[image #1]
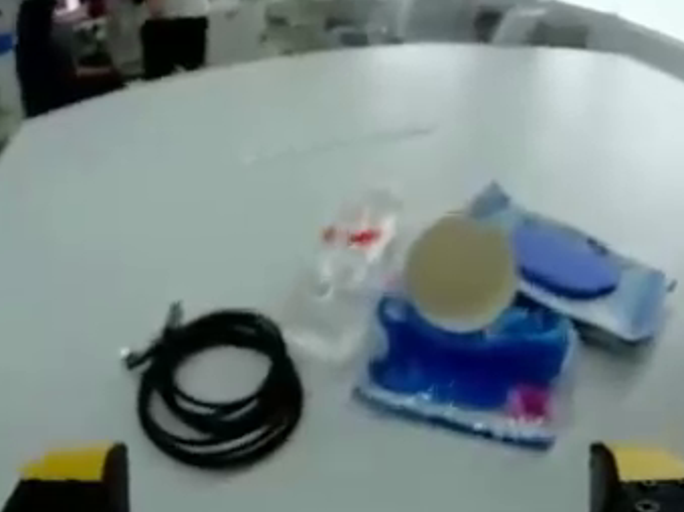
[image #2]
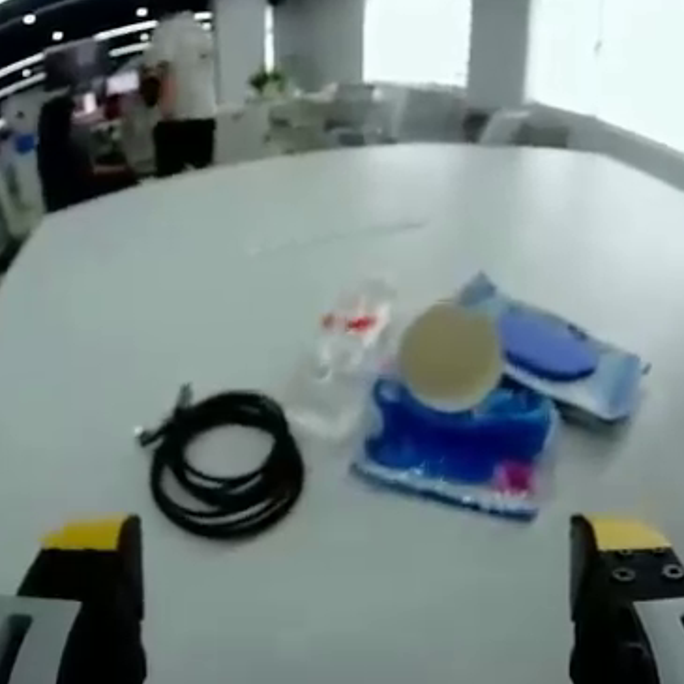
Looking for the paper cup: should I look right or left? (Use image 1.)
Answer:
Right
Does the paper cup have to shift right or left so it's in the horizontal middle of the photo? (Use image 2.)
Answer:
Left
